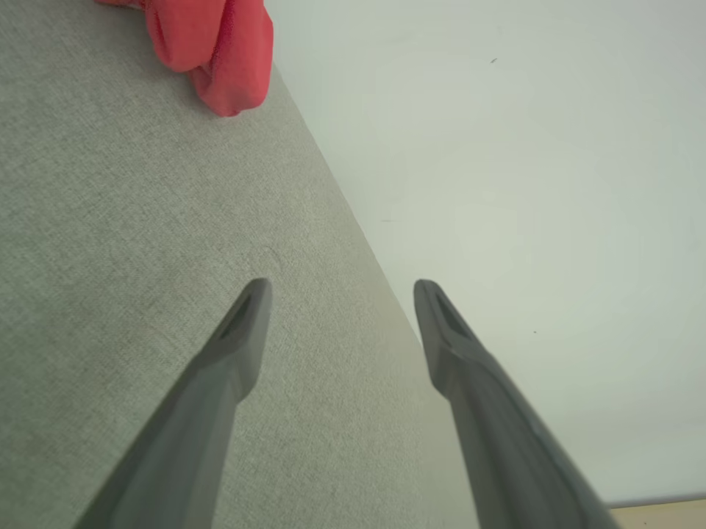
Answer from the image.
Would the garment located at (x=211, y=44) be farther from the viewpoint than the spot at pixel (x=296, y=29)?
No
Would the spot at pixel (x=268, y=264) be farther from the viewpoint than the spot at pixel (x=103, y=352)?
Yes
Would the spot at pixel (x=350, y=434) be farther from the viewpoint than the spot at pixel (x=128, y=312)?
Yes
